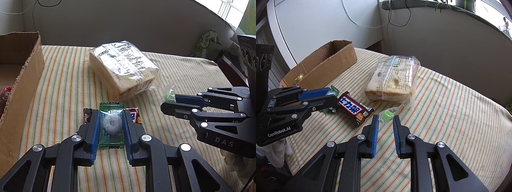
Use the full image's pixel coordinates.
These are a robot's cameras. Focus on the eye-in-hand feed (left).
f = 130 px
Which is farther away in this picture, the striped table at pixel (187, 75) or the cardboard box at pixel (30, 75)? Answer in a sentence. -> Comparing how far the striped table at pixel (187, 75) and the cardboard box at pixel (30, 75) are from the camera, the farther is the striped table.
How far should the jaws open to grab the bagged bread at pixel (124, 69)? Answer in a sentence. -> The width across the bagged bread at pixel (124, 69) works out to 0.086 m.
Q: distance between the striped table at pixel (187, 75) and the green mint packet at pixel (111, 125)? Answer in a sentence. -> A straight line from the striped table at pixel (187, 75) to the green mint packet at pixel (111, 125) would be 0.255 m long.
